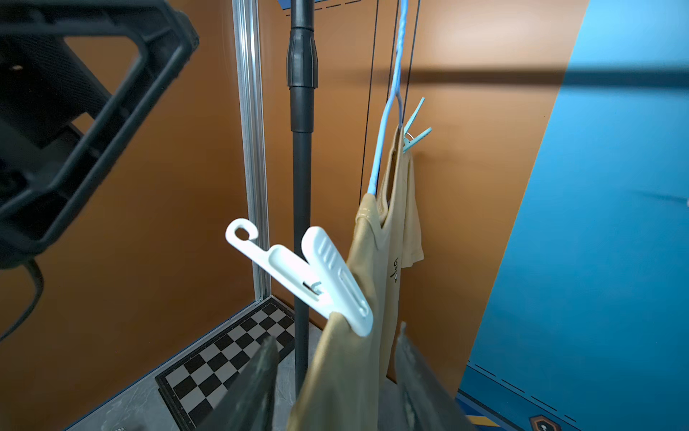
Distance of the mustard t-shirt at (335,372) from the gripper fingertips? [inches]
I estimate 0.3 in.
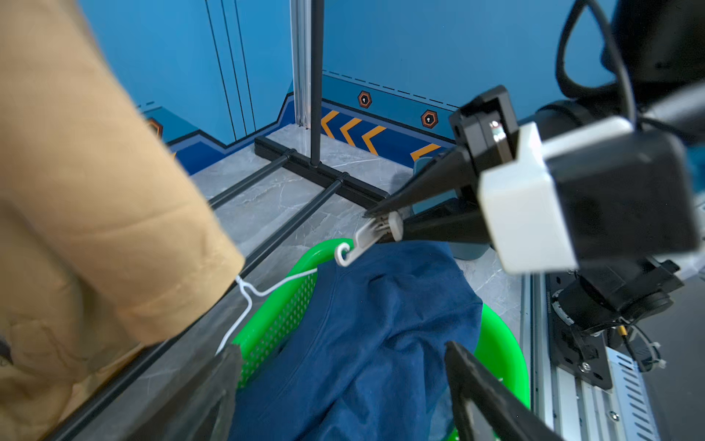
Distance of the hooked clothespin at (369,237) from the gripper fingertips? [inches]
I estimate 3.5 in.
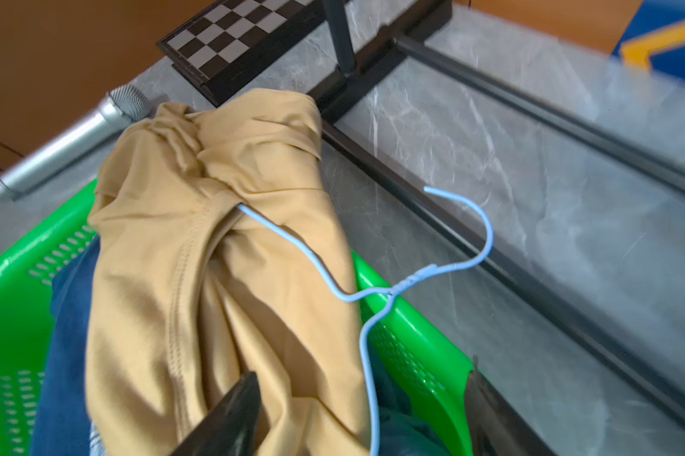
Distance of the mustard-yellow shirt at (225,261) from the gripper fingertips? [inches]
I estimate 5.6 in.
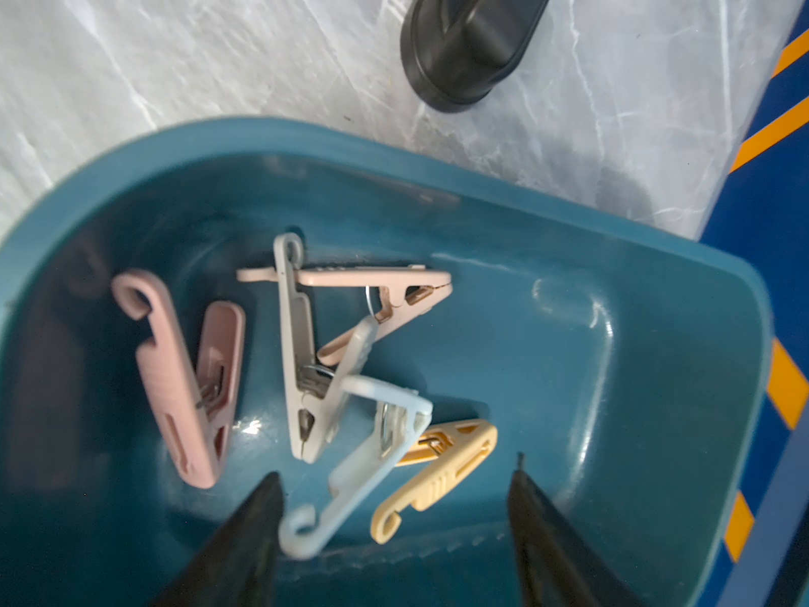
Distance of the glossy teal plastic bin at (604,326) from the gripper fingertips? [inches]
I estimate 6.1 in.
